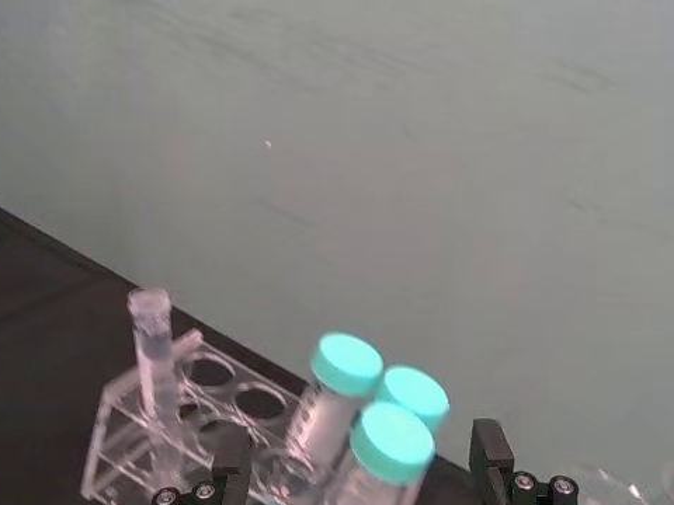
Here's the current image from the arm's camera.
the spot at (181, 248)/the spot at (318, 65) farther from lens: spot at (181, 248)
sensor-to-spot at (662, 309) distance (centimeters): 65.7
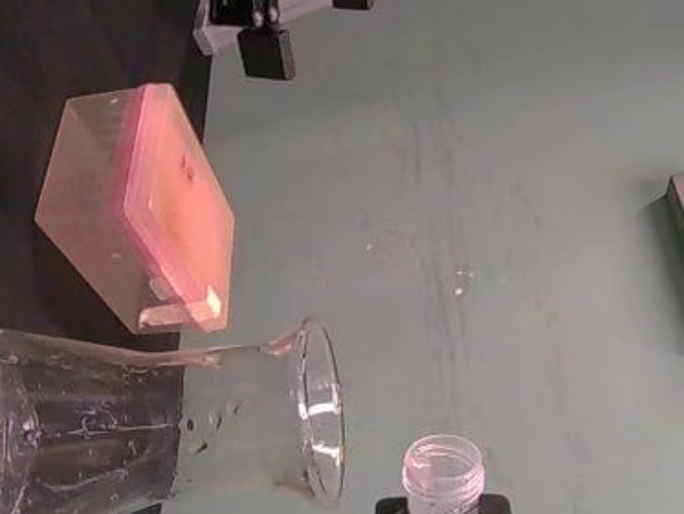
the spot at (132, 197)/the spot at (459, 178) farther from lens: spot at (459, 178)
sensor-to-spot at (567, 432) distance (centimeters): 76.0
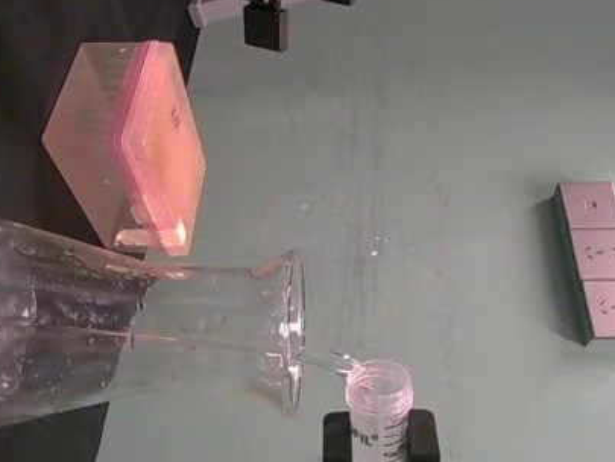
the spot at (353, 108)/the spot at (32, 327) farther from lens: spot at (353, 108)
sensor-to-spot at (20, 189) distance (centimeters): 30.9
